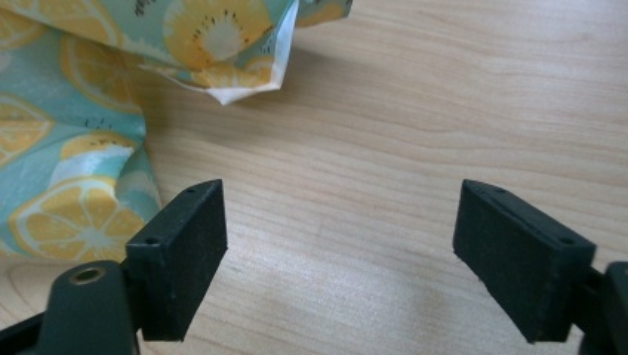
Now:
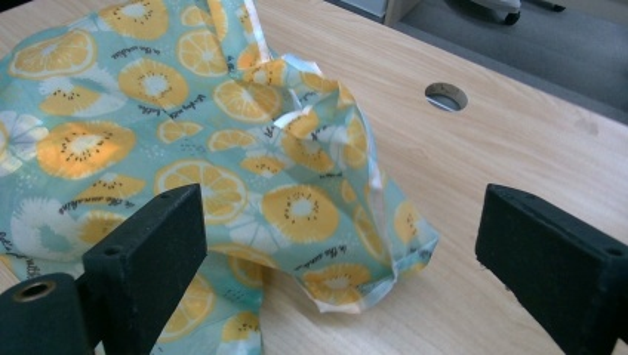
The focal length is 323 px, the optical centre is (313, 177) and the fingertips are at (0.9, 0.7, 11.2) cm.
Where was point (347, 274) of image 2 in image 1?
[228, 10]
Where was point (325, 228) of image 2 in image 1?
out of view
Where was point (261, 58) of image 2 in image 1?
out of view
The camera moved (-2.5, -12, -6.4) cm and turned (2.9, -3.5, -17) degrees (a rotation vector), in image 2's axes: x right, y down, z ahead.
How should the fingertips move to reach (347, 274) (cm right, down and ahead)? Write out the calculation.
In image 1: (228, 10)
Lens distortion: small
Corrected for the turn = (228, 10) rotated by (-2.9, 3.5, 17) degrees = (298, 18)
Disparity in y = 18 - 274 = -256 px
Pixels from centre = 18 - 177 = -159 px
Depth = (focal length * move down - pixels from centre * move ahead) / disparity = (323 * (-12) - (-159) * (-6.4)) / (-256) = (-3876 - 1017.6) / (-256) = -4893.6 / (-256) = 19.1 cm
Right of the camera = (x - centre x) * depth / focal length = (347 - 313) * 19.1 / 323 = 2.0 cm
Down from the camera = (y - centre y) * depth / focal length = (274 - 177) * 19.1 / 323 = 5.7 cm
From the fingertips = (right, down, depth) - fingertips = (2.0, 5.7, 19.1) - (0.9, 0.7, 11.2) = (1.1, 5.0, 7.9) cm
Between the fingers? no
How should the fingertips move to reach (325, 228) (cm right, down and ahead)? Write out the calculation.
In image 1: out of view, so can't triangulate
Estimated depth ~ 19.0 cm
Right of the camera = (x - centre x) * depth / focal length = (325 - 313) * 19.0 / 323 = 0.7 cm
Down from the camera = (y - centre y) * depth / focal length = (228 - 177) * 19.0 / 323 = 3.0 cm
From the fingertips = (right, down, depth) - fingertips = (0.7, 3.0, 19.0) - (0.9, 0.7, 11.2) = (-0.2, 2.3, 7.8) cm
Between the fingers? no
